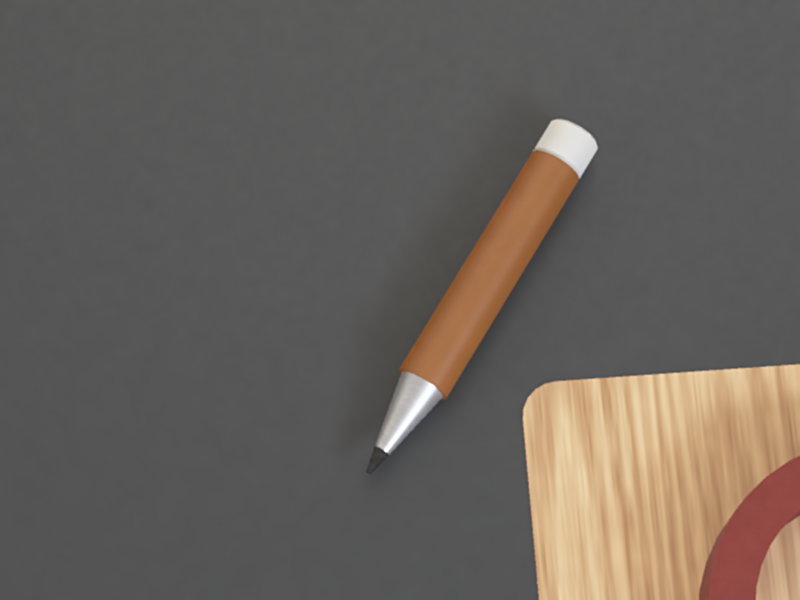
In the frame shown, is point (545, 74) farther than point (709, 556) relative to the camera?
Yes

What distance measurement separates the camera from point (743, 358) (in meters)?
0.722

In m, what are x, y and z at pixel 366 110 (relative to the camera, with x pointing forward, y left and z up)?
(0.745, 0.011, 0.062)

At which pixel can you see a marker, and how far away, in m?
[485, 280], 0.711 m

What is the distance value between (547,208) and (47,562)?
0.629ft

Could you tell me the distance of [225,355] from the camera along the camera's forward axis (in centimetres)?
72.2

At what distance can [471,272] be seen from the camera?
713 millimetres

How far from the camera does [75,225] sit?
0.733 metres

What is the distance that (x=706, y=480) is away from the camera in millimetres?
711

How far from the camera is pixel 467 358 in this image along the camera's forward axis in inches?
27.95

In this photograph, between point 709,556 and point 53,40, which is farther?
point 53,40

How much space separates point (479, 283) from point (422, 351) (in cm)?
2.8

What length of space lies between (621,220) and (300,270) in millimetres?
105

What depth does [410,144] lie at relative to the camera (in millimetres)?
742

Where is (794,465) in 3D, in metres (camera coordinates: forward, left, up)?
(0.688, -0.120, -0.050)

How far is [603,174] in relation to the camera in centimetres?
73.9

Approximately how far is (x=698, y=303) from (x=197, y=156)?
169mm
